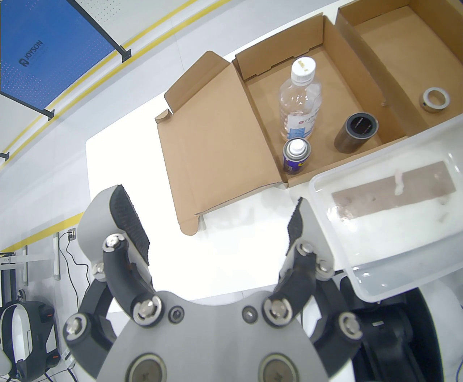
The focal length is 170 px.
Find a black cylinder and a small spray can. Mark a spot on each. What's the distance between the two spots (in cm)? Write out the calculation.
Black cylinder: at (356, 132), depth ≈ 30.7 cm
Small spray can: at (296, 156), depth ≈ 28.4 cm
Difference in the image plane ≈ 13.5 cm
Depth difference = 30.7 - 28.4 = 2.3 cm
Distance = √(difference in the image plane² + depth difference²) = √(13.5² + 2.3²) = 13.7 cm
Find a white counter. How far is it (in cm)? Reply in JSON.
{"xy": [119, 163], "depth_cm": 55.2}
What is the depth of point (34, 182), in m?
2.120
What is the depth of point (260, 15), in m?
1.420
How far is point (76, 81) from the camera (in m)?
2.100
